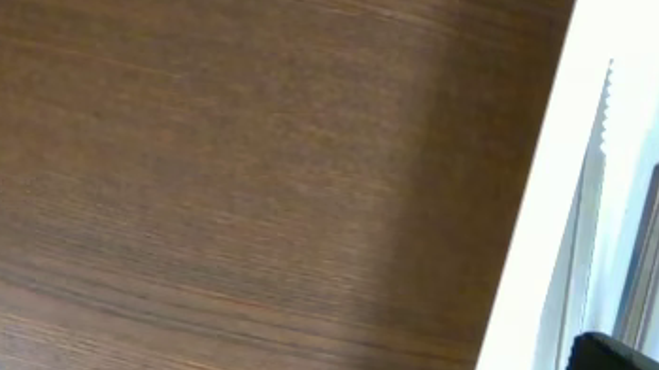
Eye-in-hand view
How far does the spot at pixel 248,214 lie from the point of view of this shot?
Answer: 28.9 cm
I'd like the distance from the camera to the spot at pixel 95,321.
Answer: 29.1 cm
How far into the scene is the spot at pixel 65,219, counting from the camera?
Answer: 28.7 cm
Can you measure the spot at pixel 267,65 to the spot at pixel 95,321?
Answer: 14.8 cm
